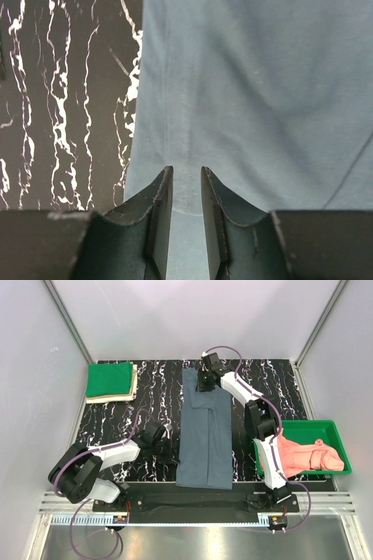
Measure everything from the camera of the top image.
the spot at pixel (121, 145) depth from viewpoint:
23.7 cm
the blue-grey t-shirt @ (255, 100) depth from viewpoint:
18.1 cm
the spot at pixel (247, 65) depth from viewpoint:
17.7 cm
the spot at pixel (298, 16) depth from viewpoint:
15.7 cm
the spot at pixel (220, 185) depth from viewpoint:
10.9 cm
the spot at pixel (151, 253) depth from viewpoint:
7.1 cm
